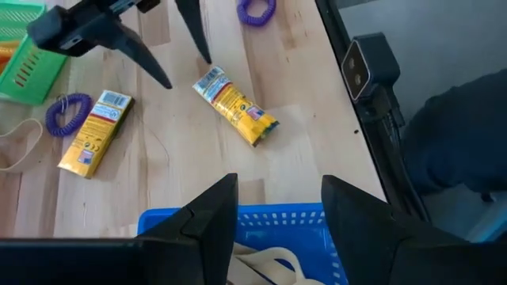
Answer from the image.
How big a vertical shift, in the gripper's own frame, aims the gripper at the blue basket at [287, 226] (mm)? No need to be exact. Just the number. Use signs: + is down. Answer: 84
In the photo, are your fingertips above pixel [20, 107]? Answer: no
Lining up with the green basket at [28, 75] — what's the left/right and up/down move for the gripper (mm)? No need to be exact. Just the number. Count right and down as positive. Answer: [-261, -31]
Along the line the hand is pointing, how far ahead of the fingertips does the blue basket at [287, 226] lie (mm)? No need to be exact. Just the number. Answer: 84
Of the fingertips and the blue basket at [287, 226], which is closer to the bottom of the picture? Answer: the blue basket at [287, 226]
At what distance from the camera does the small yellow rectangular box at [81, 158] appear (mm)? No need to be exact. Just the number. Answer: 256
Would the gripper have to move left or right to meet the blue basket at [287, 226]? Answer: right
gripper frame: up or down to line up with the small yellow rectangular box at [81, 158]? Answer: down
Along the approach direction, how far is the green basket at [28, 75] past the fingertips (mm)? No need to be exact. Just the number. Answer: 192
